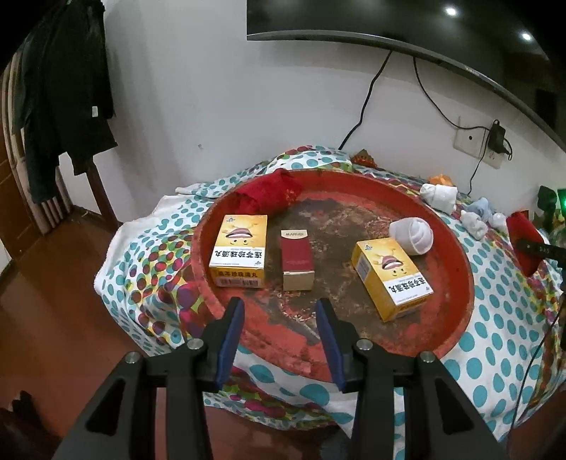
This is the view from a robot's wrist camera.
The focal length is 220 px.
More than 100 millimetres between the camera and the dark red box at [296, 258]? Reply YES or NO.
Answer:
YES
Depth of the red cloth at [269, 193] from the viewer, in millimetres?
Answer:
260 millimetres
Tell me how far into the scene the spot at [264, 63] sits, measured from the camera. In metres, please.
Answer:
0.414 metres
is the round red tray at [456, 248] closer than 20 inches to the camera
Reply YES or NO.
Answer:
YES
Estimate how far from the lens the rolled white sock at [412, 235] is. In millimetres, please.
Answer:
222 millimetres
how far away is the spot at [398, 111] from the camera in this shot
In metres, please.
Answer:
0.385 metres
